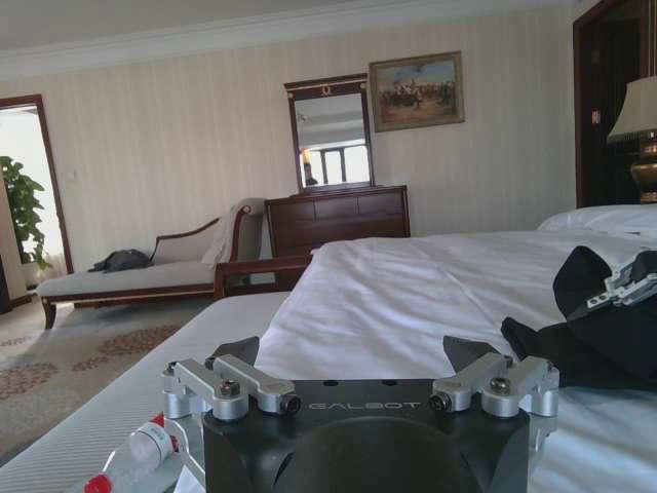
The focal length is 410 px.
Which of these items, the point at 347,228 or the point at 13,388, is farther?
the point at 347,228

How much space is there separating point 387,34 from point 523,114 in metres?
1.403

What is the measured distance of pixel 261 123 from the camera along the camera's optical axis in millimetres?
3740

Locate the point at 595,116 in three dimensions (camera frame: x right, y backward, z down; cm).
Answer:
(224.8, -341.1, -115.1)

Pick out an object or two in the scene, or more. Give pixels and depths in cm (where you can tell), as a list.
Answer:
- chaise [145,275]: 327.4 cm
- dresser [339,221]: 334.2 cm
- garment [596,328]

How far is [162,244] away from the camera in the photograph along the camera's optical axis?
12.635ft

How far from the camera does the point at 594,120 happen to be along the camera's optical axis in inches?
134.50

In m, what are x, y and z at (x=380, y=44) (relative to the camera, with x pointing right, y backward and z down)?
(0.437, -3.588, -1.848)

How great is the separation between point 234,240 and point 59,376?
4.624ft

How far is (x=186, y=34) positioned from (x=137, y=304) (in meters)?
2.560

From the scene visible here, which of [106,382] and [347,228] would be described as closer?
[106,382]

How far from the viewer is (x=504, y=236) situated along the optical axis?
153.1 cm

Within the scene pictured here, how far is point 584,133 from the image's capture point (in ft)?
11.305

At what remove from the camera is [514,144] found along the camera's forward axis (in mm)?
3630

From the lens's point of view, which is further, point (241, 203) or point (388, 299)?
point (241, 203)

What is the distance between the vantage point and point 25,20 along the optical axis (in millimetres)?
3224

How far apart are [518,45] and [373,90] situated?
132.3 centimetres

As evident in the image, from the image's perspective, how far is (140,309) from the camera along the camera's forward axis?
3.672m
